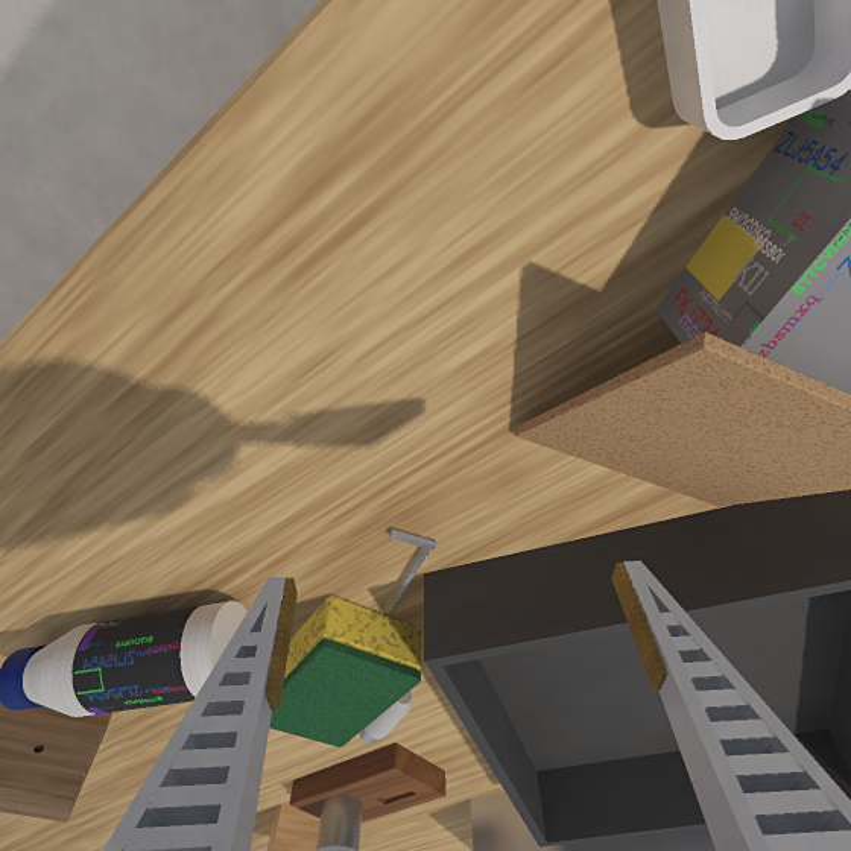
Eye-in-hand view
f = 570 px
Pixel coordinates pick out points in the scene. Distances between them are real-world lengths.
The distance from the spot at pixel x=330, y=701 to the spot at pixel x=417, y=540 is 10.7 centimeters.
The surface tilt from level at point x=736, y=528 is 90°.
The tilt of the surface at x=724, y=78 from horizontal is 0°.
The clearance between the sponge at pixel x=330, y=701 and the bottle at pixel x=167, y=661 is 1.5 centimeters.
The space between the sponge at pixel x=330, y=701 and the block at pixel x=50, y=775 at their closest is 10.8 centimeters.
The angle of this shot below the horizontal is 53°.
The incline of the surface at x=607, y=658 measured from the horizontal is 0°.
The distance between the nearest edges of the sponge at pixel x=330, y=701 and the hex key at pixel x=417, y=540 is 0.5 centimeters.
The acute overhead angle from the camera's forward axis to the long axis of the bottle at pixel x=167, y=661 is 76°.
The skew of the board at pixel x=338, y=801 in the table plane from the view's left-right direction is 37°.
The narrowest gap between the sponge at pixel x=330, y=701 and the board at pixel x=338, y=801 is 6.9 centimeters.
